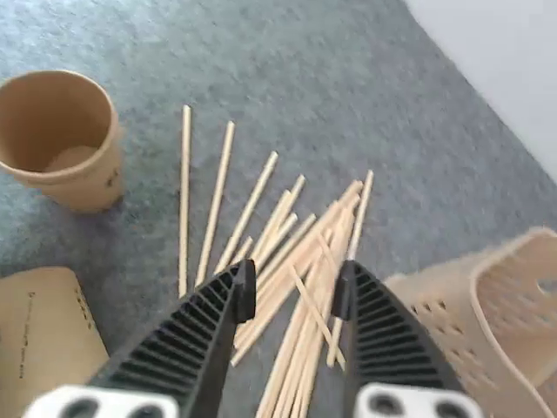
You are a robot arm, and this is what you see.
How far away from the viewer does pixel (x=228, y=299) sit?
0.112 m.
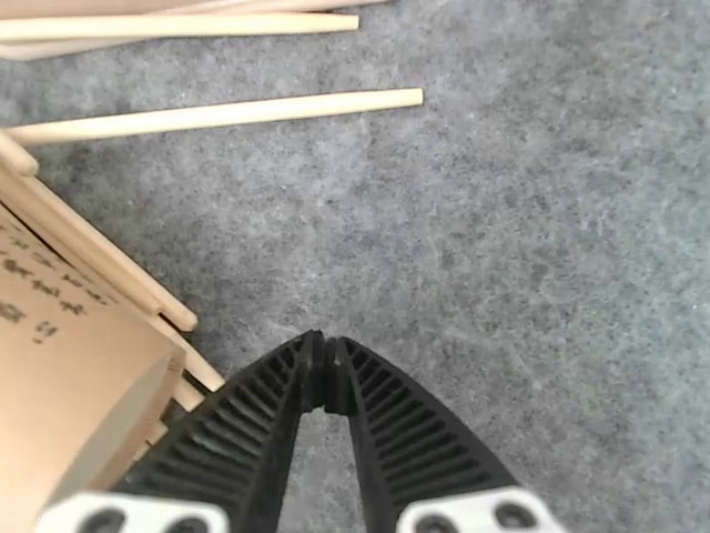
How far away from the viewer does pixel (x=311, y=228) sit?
0.143 m.
